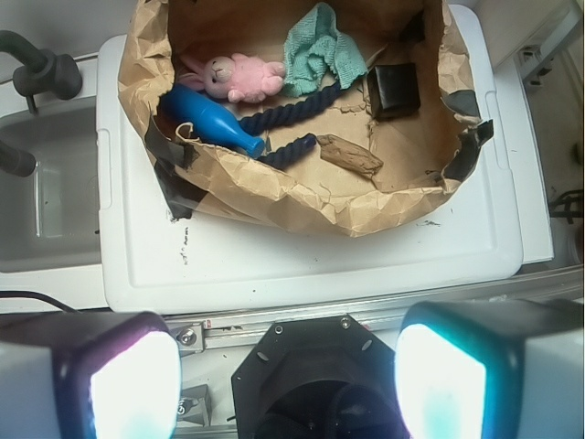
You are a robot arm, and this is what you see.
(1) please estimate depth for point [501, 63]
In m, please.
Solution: 0.282 m
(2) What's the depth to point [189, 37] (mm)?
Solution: 281 mm
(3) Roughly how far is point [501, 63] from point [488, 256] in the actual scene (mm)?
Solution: 196 mm
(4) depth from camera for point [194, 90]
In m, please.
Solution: 0.295 m
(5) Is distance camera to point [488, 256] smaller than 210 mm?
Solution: no
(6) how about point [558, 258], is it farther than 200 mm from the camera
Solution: yes
